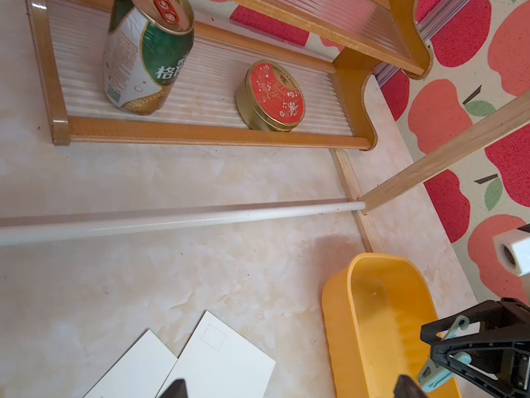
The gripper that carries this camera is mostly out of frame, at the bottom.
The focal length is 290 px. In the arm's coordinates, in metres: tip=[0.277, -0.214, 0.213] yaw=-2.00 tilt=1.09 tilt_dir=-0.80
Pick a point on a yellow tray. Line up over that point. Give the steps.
Yellow tray: pixel (378, 305)
Going straight down, the gripper lands at: (153, 395)
Gap right in the picture: about 0.292 m
Gap up in the picture: about 0.109 m
Picture right, in the arm's axes = (cos(yaw), sin(yaw)) = (cos(-2.00), sin(-2.00)) = (-0.416, -0.909)
Picture up, in the arm's axes = (-sin(yaw), cos(yaw)) = (0.909, -0.416)
Move = gap right * picture right + gap up * picture up = 0.292 * (-0.416, -0.909) + 0.109 * (0.909, -0.416) = (-0.022, -0.311) m
Goal = tip + move = (0.277, -0.214) + (-0.022, -0.311) = (0.255, -0.525) m
Length of the move = sqrt((-0.022)^2 + (-0.311)^2) = 0.312 m
Lined up before moving (within 0.02 m)? 0.312 >= 0.02, so no
